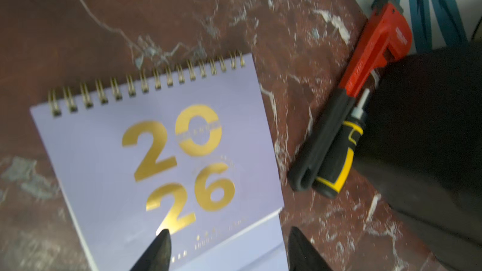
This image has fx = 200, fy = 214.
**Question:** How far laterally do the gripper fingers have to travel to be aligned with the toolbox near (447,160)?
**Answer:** Right: 160 mm.

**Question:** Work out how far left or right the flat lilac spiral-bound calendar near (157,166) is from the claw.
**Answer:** Left: 51 mm.

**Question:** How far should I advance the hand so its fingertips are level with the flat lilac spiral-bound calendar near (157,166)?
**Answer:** Around 52 mm.

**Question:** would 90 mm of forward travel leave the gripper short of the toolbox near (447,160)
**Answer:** No.

